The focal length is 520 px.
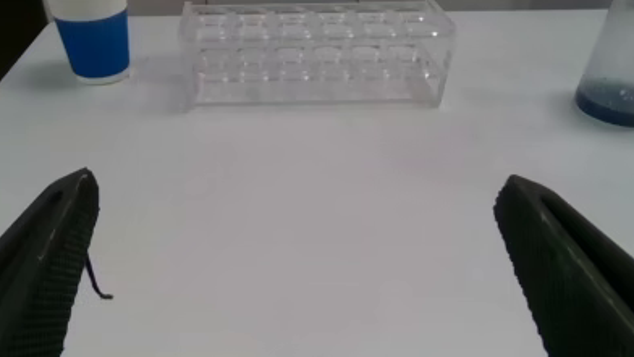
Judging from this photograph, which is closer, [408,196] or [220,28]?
[408,196]

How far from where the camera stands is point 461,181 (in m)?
0.42

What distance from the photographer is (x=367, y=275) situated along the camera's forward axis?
0.33m

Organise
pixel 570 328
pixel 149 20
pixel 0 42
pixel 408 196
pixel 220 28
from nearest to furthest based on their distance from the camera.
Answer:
pixel 570 328, pixel 408 196, pixel 220 28, pixel 149 20, pixel 0 42

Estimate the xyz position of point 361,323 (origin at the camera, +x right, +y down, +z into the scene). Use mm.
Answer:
(25, 84, 303)

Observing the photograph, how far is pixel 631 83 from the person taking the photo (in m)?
0.47

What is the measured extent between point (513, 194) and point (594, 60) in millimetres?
437

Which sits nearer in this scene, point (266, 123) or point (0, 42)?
point (266, 123)

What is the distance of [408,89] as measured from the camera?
503mm

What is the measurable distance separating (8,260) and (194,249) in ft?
0.85

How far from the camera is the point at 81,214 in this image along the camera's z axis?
104 mm

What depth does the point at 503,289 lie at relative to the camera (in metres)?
0.33

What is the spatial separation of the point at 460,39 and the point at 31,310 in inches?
24.43

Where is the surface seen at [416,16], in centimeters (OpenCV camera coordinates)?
(8.9, -14.7, 50.2)

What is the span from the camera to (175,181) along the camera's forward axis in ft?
1.29

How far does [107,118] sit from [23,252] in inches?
15.98

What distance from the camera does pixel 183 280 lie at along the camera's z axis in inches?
12.46

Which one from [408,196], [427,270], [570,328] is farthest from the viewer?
[408,196]

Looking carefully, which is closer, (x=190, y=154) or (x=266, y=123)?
(x=190, y=154)

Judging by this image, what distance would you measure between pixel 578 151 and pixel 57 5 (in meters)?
0.47

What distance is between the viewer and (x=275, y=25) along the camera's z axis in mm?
477

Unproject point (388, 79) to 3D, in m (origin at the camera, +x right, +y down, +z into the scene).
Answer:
(0.063, -0.089, 0.495)

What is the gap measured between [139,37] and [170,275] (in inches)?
15.05
